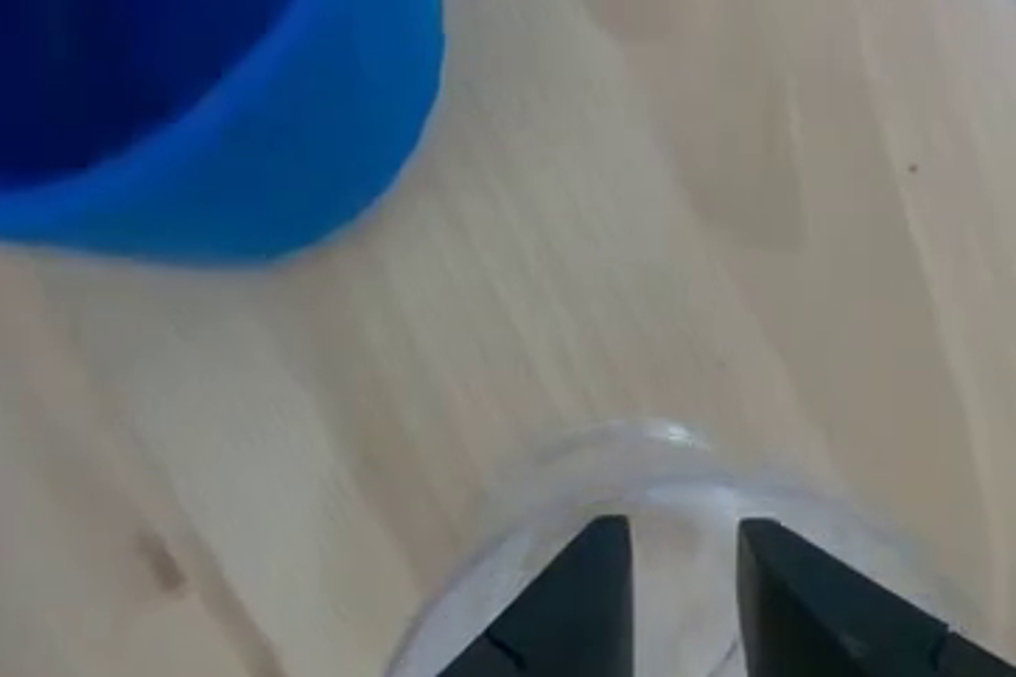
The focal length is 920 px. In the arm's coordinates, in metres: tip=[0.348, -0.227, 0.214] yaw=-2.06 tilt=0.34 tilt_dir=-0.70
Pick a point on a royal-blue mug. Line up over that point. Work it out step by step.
Royal-blue mug: pixel (104, 76)
Where the gripper would land: (645, 483)
Error right in the picture ~ -0.102 m
Error up in the picture ~ 0.077 m
Picture right, in the arm's axes = (cos(yaw), sin(yaw)) = (cos(-2.06), sin(-2.06)) = (-0.470, -0.883)
Picture up, in the arm's axes = (-sin(yaw), cos(yaw)) = (0.883, -0.470)
Move = error right * picture right + error up * picture up = -0.102 * (-0.470, -0.883) + 0.077 * (0.883, -0.470) = (0.116, 0.054) m
Goal = tip + move = (0.348, -0.227) + (0.116, 0.054) = (0.464, -0.173) m
Length of the move = sqrt(0.116**2 + 0.054**2) = 0.128 m
Already lined up (within 0.02 m)? 0.128 >= 0.02, so no
